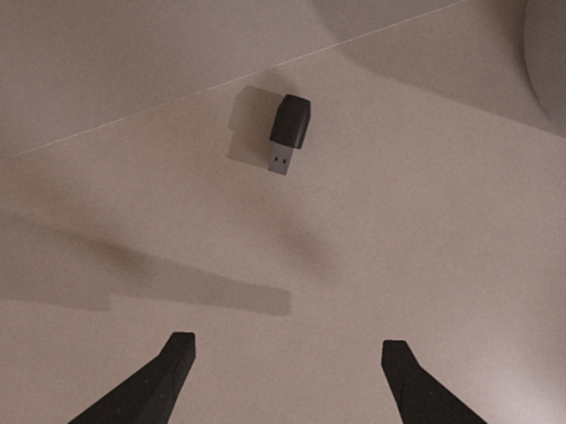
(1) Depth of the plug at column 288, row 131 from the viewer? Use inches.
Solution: 5.1 inches.
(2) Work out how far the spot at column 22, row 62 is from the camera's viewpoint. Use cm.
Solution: 13.4 centimeters.
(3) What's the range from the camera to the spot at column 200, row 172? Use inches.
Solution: 5.7 inches.
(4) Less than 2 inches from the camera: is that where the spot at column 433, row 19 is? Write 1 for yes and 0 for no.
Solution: 0
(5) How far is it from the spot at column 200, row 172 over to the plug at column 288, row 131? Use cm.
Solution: 4.4 centimeters.
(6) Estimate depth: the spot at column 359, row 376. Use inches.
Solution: 6.4 inches.
